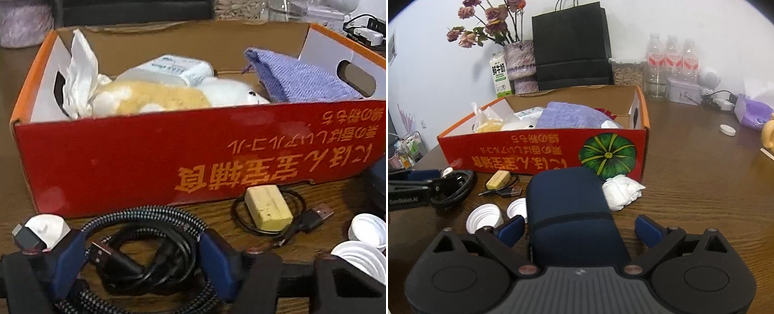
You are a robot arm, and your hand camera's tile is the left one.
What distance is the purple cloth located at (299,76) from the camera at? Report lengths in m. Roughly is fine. Approximately 0.27 m.
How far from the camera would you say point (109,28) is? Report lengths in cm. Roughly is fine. Approximately 35 cm.
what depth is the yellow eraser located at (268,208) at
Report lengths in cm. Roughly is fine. Approximately 20 cm.
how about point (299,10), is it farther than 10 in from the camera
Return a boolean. True
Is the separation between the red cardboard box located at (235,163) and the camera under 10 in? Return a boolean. True
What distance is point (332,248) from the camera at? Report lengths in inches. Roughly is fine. Approximately 8 in.
